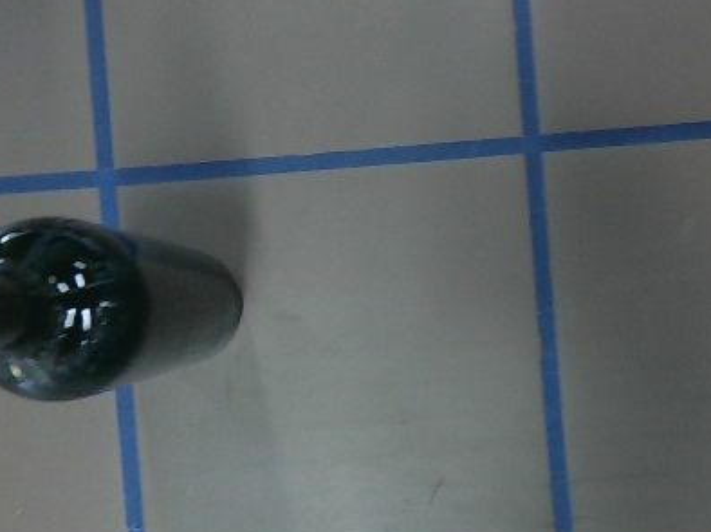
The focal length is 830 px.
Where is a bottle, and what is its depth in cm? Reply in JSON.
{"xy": [62, 307], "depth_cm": 29.0}
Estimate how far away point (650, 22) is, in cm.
46.3
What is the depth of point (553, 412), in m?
0.467
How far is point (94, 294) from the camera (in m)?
0.300
